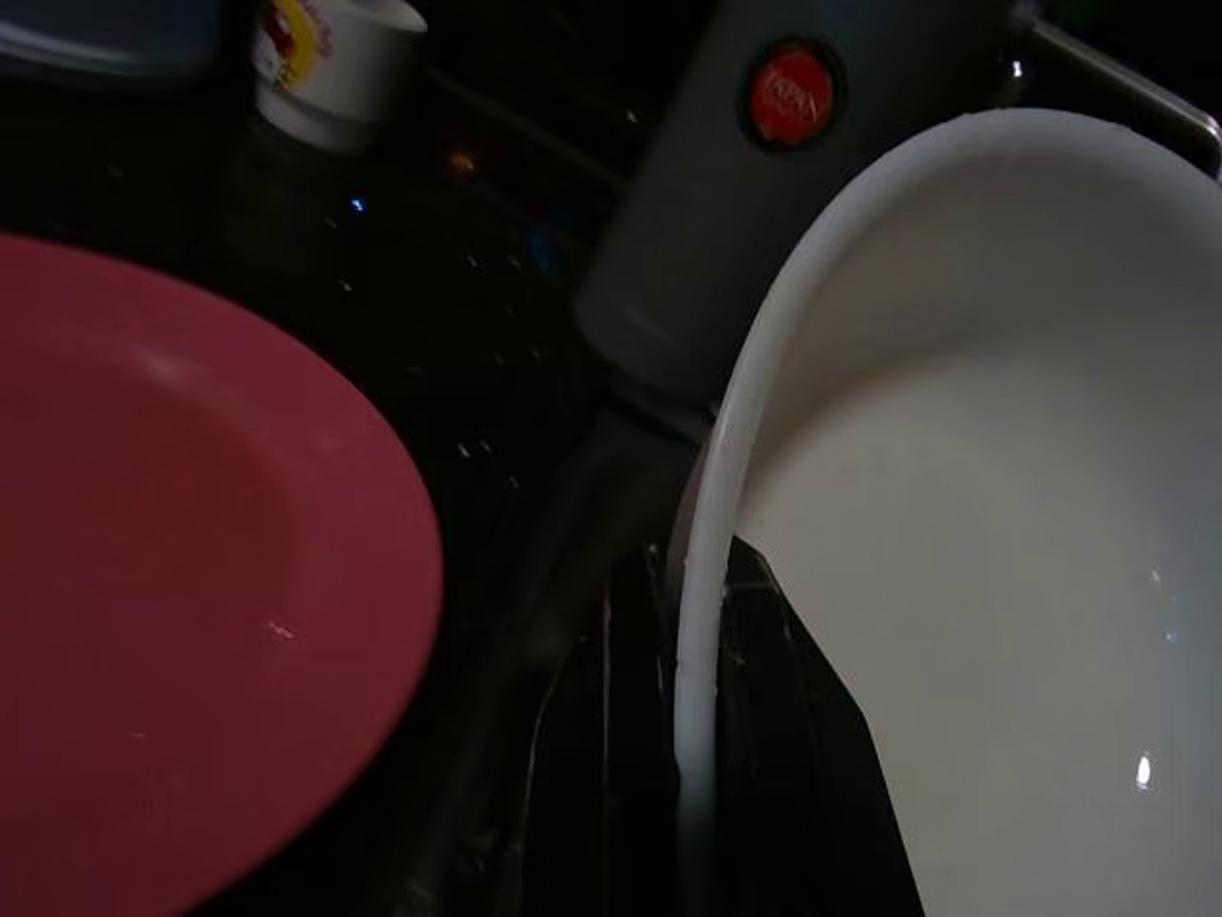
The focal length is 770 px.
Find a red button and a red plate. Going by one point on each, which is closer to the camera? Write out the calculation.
Red button: pixel (791, 96), depth ≈ 35.6 cm
Red plate: pixel (222, 554), depth ≈ 22.6 cm
Depths: 22.6 < 35.6
Answer: red plate
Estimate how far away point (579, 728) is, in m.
0.067
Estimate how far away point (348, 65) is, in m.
0.444
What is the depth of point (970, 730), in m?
0.133
